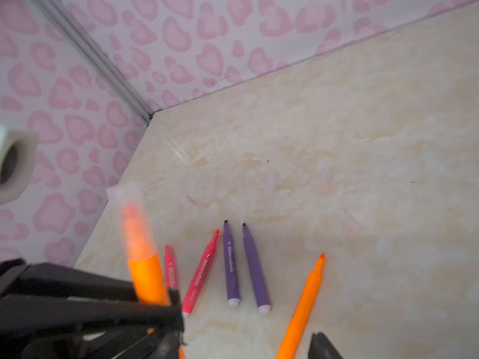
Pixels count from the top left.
**Looking from the camera, should the label 'the red pen located at [193, 290] is on the left of the orange pen located at [287, 349]' be rejected?**
No

**If you extend the line from the orange pen located at [287, 349] through the red pen located at [193, 290] beyond the red pen located at [193, 290], does it keep heading right or left horizontally?**
Left

